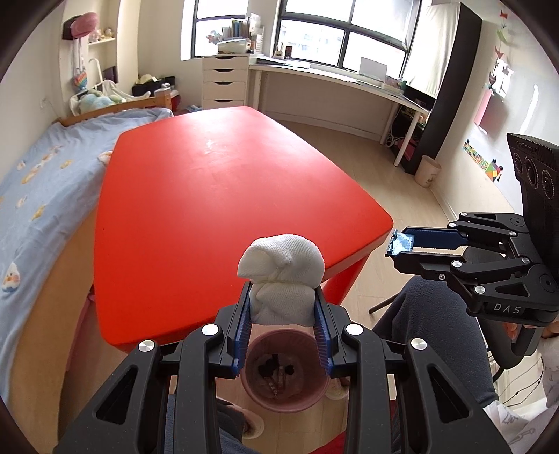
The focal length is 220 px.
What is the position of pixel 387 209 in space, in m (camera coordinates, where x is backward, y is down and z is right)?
(-1.215, -0.169, 0.651)

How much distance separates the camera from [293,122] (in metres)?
1.971

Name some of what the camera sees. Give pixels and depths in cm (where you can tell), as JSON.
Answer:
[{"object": "crumpled white cloth wad", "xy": [281, 275], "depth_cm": 9.4}, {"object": "red table", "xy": [216, 196], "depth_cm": 35.9}, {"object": "blue sheet", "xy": [30, 196]}, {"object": "pink trash bin", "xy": [284, 375], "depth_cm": 55.7}, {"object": "small beige bin", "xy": [428, 170], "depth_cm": 141.5}]

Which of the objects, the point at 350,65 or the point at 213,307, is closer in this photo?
the point at 213,307

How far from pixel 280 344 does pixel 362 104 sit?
7.061 ft

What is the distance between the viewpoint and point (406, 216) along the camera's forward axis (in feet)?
3.973

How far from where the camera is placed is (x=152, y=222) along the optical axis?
0.992 ft

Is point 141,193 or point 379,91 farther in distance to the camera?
point 379,91

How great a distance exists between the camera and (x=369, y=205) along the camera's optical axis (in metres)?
0.399

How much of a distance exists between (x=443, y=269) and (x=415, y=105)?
175.5cm

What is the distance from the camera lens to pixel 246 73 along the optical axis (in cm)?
115.6

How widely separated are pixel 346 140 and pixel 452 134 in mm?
1017

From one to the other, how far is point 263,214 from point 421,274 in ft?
0.846

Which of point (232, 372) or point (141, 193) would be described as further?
point (141, 193)

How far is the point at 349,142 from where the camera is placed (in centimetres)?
182.4

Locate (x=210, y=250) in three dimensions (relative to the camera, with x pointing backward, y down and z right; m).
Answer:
(-0.285, 0.018, -0.099)

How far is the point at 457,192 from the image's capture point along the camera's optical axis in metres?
1.206

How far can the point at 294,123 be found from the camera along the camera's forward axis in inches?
76.84
